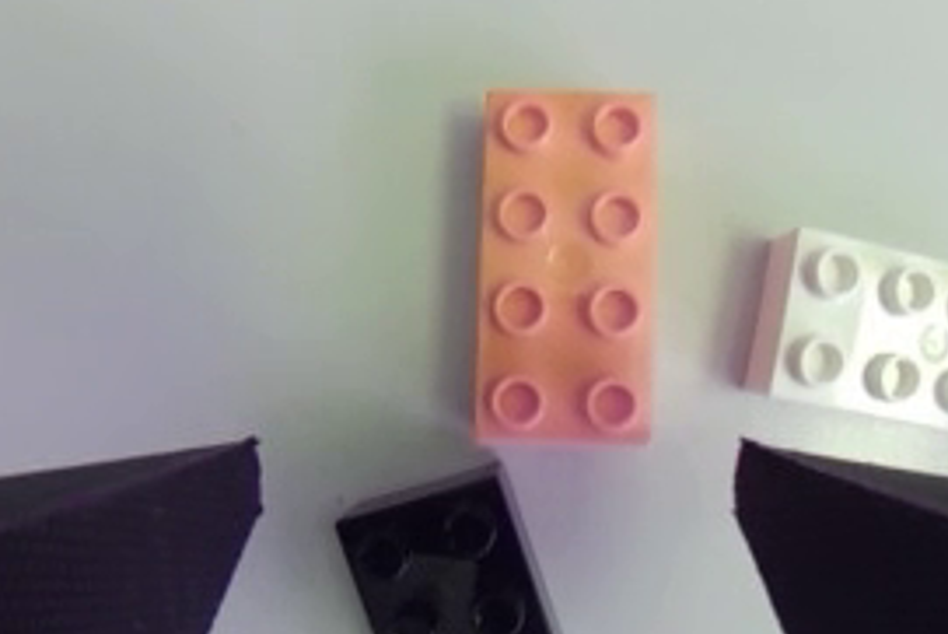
In which direction, leftward or rightward from the camera, would a sideways sweep of the white brick located at <918, 334> bring it into contact with the orange brick located at <568, 267>?
1. rightward
2. leftward
Answer:
2.
If a level laser beam moves upward across the image from its bottom, which of the orange brick located at <568, 267> or the black brick located at <480, 632> does it cross first?
1. the black brick
2. the orange brick
Answer:
1.
In standard pixel coordinates, does the orange brick located at <568, 267> have a larger x-coordinate than the white brick located at <918, 334>?
1. yes
2. no
Answer:
2.
